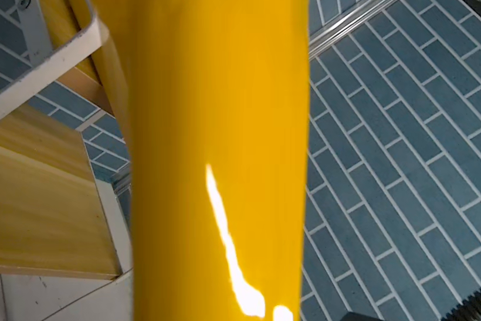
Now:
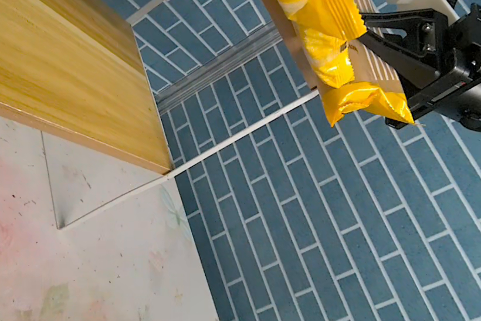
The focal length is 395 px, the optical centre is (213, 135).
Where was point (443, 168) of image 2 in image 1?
[385, 233]
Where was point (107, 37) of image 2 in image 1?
[54, 154]
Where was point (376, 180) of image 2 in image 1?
[326, 248]
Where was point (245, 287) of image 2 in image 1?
out of view
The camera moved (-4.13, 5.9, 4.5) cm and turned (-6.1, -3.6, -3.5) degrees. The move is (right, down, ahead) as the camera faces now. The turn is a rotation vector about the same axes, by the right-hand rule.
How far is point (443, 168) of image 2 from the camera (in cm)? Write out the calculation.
Same point in image 1: (385, 233)
Lens distortion: small, but non-square pixels can throw off triangulation
Depth ~ 67.4 cm
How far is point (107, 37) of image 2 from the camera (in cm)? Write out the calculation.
Same point in image 1: (54, 154)
Lens distortion: small, but non-square pixels can throw off triangulation
Depth ~ 42.7 cm
